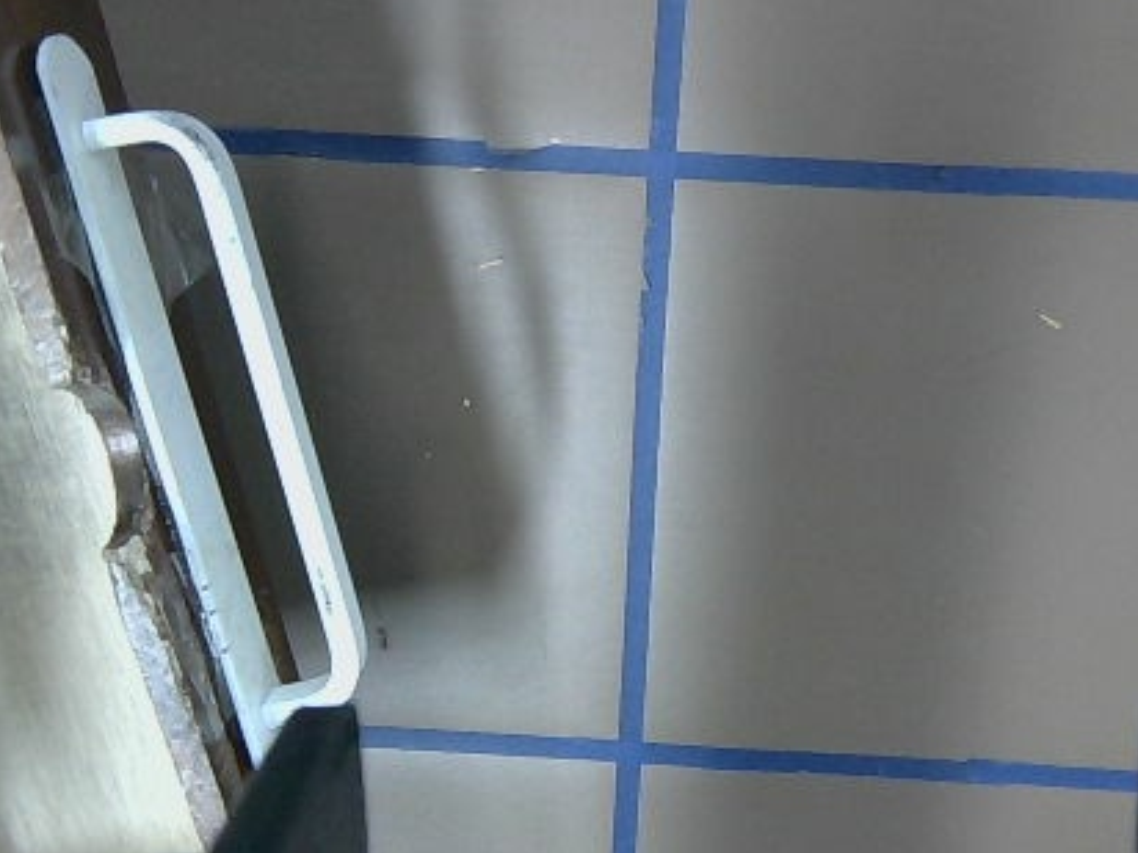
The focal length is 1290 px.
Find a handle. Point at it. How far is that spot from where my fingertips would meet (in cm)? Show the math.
Where the fingertips would meet: at (749, 725), depth ~ 15.9 cm
Handle: at (92, 133), depth ~ 31.0 cm
Forward = object depth - fingertip depth = 31.0 - 15.9 = 15.1 cm
Right of the fingertips ~ -14.7 cm
Down from the fingertips ~ -10.6 cm
Straight-line distance = sqrt(forward**2 + right**2 + down**2) = sqrt(15.1**2 + (-14.7)**2 + (-10.6)**2) = 23.6 cm
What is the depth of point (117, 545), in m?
0.307
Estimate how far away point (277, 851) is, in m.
0.113
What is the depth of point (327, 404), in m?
0.490
